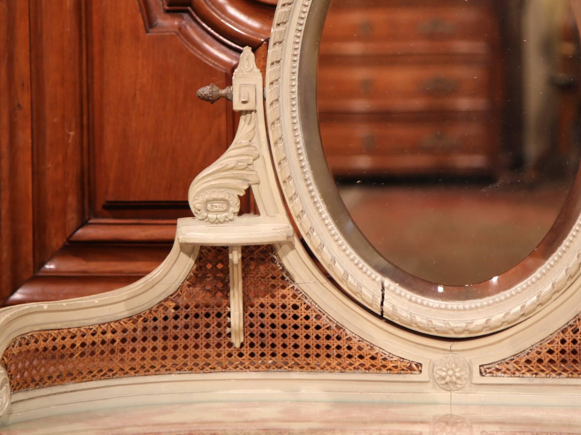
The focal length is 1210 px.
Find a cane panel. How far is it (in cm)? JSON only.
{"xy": [202, 333], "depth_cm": 141.8}
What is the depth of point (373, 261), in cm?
139.3
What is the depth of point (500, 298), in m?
1.371
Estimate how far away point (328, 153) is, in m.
1.400
